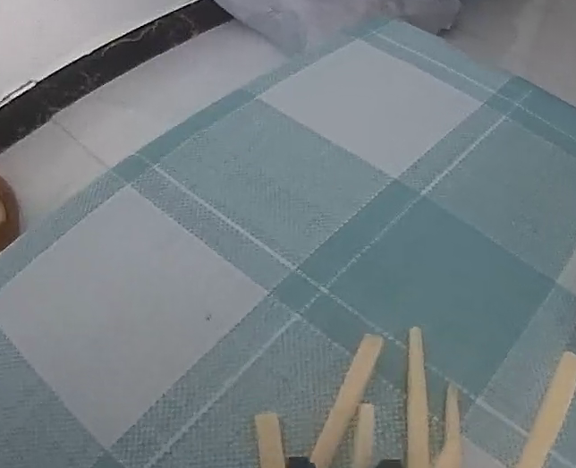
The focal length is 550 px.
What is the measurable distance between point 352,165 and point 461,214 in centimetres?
4.6

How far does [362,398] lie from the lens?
0.495 feet

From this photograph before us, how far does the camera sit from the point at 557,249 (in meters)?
0.187

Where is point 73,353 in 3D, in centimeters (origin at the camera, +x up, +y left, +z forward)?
(-3.5, 6.8, 16.1)

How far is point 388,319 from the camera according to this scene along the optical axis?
0.550 ft

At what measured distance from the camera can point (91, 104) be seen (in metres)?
0.965

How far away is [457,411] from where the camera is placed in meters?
0.147

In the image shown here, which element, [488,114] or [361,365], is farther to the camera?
[488,114]

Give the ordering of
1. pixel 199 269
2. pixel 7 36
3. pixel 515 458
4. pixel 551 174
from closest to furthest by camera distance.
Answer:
pixel 515 458 < pixel 199 269 < pixel 551 174 < pixel 7 36

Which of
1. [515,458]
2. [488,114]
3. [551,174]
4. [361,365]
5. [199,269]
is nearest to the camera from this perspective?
[515,458]

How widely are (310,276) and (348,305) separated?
1.6 cm

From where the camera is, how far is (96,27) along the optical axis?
93.2 centimetres

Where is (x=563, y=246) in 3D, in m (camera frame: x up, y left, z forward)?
(-0.002, -0.102, 0.188)

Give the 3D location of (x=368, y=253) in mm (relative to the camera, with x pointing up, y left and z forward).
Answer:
(-7, -27, 185)

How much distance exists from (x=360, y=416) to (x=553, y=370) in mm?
64

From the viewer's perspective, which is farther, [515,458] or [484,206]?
[484,206]

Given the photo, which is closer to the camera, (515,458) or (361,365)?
(515,458)

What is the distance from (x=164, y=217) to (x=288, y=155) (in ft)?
0.179

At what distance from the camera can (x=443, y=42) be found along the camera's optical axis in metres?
0.277

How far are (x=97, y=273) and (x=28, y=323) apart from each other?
1.15 inches

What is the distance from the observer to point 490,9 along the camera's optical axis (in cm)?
119.3

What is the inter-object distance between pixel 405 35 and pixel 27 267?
21.6cm

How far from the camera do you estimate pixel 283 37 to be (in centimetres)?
98.1
